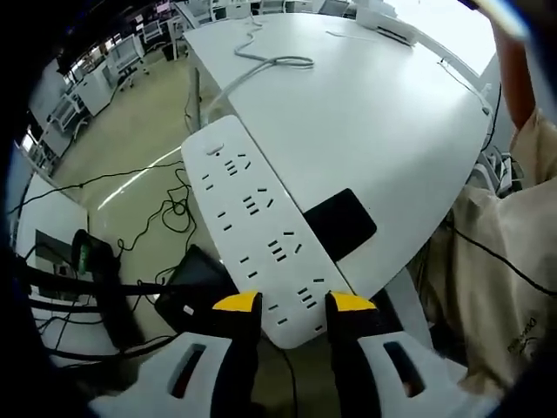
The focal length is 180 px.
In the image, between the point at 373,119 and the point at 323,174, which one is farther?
the point at 373,119

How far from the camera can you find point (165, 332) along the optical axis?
66.4 cm

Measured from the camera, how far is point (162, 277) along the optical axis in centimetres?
76.7

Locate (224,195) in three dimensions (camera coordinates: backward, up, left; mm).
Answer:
(-147, 12, 55)

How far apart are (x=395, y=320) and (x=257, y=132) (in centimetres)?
33.0

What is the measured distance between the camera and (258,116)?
197 millimetres

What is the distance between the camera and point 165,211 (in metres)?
0.89

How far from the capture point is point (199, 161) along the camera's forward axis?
0.521 ft

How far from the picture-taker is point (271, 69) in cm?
24.7

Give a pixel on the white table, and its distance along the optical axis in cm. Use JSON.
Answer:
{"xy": [383, 113], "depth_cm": 22.3}

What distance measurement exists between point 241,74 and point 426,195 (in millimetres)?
329

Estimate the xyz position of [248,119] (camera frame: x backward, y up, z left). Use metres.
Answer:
(-0.195, 0.106, 0.050)

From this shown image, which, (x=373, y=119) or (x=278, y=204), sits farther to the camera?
(x=373, y=119)

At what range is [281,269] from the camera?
129 millimetres

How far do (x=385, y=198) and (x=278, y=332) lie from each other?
157 mm

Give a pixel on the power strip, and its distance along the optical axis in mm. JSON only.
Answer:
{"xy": [257, 231], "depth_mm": 138}

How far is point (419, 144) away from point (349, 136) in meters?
0.12

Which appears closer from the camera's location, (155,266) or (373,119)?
(373,119)

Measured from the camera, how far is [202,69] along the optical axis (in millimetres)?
275
